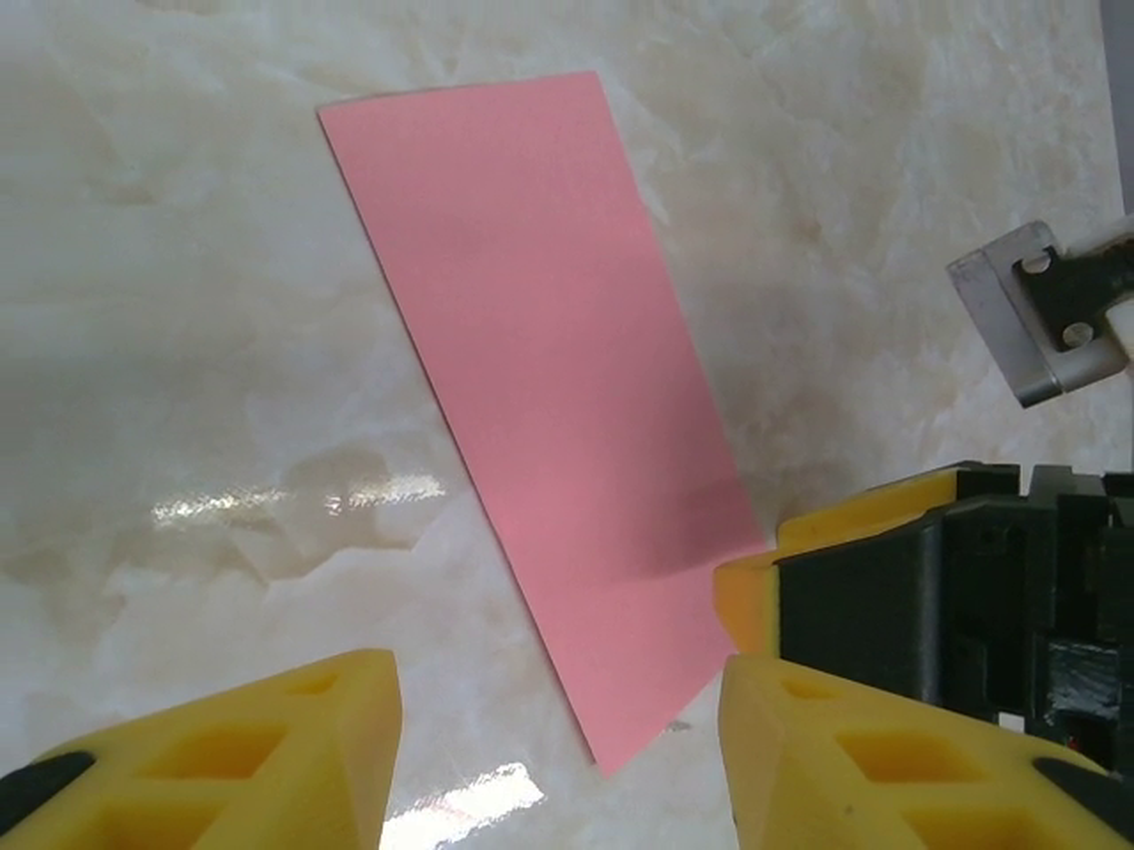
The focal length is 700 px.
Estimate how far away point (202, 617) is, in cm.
14.6
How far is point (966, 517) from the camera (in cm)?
13.9
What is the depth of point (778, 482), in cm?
25.4
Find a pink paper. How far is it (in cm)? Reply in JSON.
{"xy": [505, 220], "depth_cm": 19.6}
